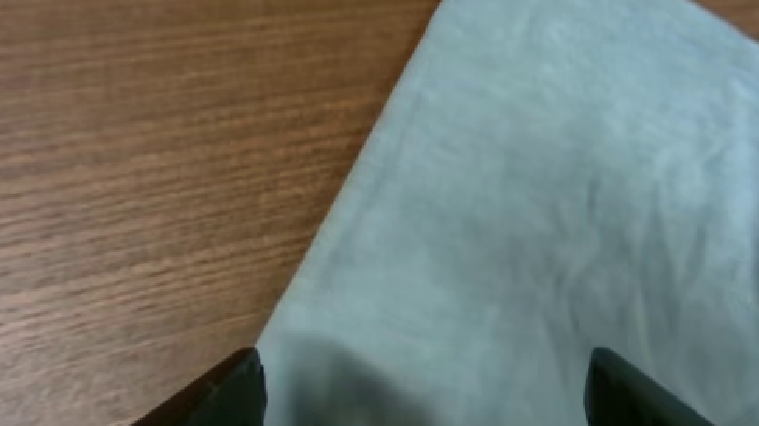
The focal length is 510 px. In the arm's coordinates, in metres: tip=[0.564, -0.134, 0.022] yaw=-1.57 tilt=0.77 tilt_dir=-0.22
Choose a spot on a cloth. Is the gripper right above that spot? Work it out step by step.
Cloth: at (632, 188)
Where the gripper would land: (400, 367)
Offset right in the picture ≈ 0.069 m
Offset up in the picture ≈ 0.051 m
Picture right, in the arm's axes = (cos(yaw), sin(yaw)) = (cos(-1.57), sin(-1.57)) = (0.001, -1.000)
Picture up, in the arm's axes = (-sin(yaw), cos(yaw)) = (1.000, 0.001)
Move = offset right * picture right + offset up * picture up = 0.069 * (0.001, -1.000) + 0.051 * (1.000, 0.001) = (0.051, -0.069) m
Goal = tip + move = (0.564, -0.134) + (0.051, -0.069) = (0.615, -0.203) m
Length of the move = sqrt(0.051^2 + (-0.069)^2) = 0.086 m
Lined up (within 0.02 m)? 0.086 >= 0.02, so no
